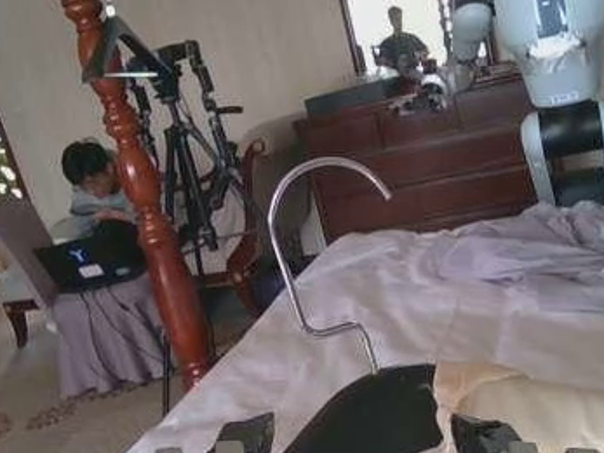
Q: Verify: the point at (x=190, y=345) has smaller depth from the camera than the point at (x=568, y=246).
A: No
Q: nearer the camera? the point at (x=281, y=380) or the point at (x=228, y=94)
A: point at (x=281, y=380)
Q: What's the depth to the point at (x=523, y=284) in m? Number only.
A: 1.14
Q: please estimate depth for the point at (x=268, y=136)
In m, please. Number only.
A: 3.13
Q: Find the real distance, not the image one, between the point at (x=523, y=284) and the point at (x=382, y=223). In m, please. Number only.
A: 2.14
